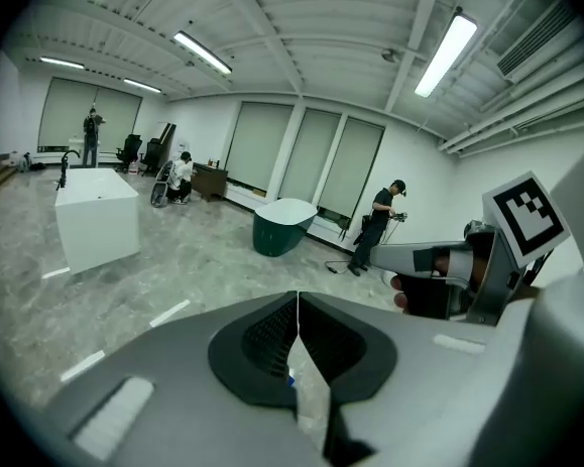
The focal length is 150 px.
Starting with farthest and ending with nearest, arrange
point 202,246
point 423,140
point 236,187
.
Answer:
point 236,187, point 423,140, point 202,246

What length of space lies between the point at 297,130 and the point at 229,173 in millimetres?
2128

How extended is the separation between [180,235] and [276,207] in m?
1.49

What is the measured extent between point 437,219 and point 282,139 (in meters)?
3.65

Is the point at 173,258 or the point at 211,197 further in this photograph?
the point at 211,197

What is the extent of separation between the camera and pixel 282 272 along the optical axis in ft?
5.83

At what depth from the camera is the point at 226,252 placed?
1793 millimetres

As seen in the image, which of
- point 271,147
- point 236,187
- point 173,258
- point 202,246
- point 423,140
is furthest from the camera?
point 236,187

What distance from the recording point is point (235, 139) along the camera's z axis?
11.570 ft

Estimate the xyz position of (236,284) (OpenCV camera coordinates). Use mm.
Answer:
(-519, 485, 1363)

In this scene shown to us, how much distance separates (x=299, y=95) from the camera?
2539mm

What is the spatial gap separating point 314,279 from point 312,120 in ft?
10.53

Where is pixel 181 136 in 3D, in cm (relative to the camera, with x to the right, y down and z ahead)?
(-399.9, -333.6, 412.4)

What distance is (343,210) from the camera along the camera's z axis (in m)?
2.99

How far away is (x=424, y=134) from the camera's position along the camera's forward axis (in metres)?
1.99

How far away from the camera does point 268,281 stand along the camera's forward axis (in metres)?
1.55

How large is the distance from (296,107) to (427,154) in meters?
2.96

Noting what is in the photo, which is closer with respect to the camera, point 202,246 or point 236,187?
point 202,246

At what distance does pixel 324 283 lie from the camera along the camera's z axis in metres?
1.80

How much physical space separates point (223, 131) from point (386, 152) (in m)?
4.11

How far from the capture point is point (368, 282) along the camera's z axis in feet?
6.83

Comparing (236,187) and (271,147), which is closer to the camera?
(271,147)

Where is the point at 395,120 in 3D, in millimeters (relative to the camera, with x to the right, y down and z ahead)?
(2039, -2209, 2140)
